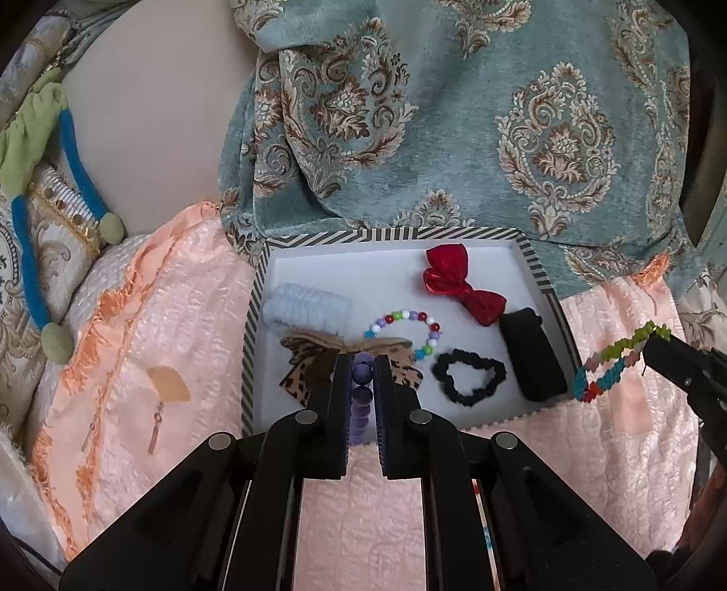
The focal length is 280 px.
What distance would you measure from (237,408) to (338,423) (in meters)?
0.205

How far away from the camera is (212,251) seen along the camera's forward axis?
0.360m

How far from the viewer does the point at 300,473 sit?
0.064 m

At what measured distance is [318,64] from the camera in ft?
0.771

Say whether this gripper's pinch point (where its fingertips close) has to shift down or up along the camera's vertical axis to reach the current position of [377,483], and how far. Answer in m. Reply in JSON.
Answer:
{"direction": "down", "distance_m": 0.120}

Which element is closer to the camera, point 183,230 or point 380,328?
point 380,328

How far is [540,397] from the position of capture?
21.5cm

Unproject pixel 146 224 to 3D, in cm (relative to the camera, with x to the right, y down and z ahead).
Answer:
(-46.5, -16.0, 46.5)

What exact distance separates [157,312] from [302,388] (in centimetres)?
22.4

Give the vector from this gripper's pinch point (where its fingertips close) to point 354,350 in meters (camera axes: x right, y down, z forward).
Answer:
(-0.005, 0.011, 0.113)

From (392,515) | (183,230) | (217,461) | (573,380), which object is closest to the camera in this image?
(217,461)

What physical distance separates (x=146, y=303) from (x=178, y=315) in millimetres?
64

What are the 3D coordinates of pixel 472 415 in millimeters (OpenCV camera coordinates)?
(105, 109, 230)

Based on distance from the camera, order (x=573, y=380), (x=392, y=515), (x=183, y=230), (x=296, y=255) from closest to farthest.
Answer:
(x=392, y=515) → (x=573, y=380) → (x=296, y=255) → (x=183, y=230)

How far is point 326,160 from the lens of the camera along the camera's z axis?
0.315 metres

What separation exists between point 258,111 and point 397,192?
0.675 ft

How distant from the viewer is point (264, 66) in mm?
236

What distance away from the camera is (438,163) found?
1.040 feet

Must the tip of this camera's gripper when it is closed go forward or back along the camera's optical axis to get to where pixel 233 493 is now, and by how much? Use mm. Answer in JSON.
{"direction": "back", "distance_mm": 74}

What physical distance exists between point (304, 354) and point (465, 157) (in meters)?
0.299

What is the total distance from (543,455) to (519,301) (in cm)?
18.3

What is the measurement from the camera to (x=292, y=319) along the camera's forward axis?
25.7 centimetres

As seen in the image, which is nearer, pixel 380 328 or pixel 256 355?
pixel 256 355

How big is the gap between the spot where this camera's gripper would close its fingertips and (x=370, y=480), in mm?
137

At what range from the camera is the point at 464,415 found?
0.756 ft

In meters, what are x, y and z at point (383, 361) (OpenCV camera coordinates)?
(0.010, 0.026, 0.113)
